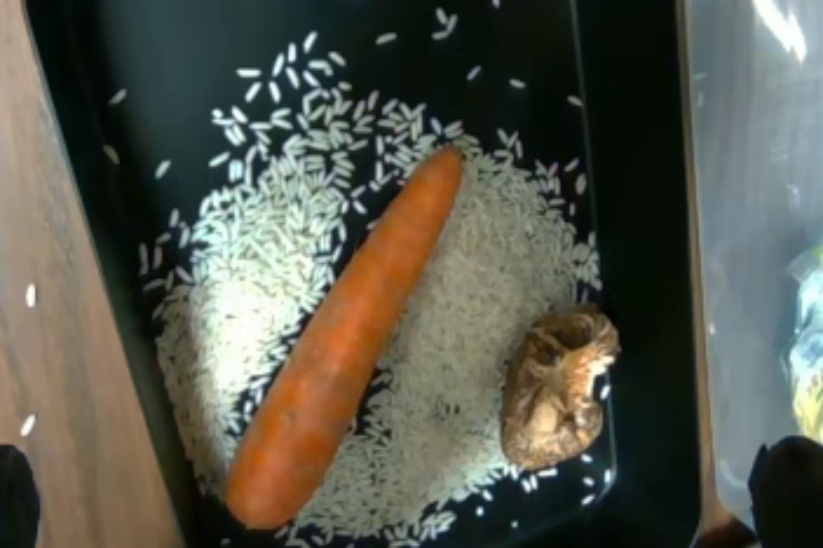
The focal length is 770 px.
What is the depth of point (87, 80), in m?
0.211
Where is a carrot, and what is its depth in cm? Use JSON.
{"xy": [310, 406], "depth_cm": 23.2}
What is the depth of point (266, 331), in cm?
24.5
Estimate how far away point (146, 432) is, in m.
0.241
